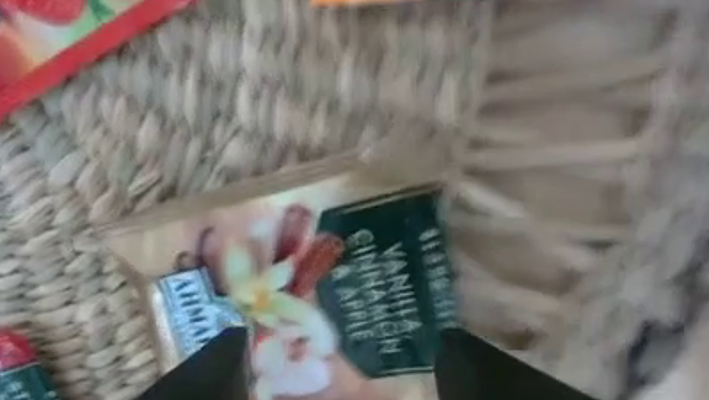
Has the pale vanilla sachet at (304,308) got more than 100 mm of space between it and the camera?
Yes.
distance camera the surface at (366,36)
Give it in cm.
It's roughly 12.3 cm from the lens.
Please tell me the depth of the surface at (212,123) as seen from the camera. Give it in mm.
It's 129 mm away.
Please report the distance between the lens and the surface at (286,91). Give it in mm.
Around 126 mm.
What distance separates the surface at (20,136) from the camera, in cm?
Around 13.2 cm.
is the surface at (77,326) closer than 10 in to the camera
Yes.
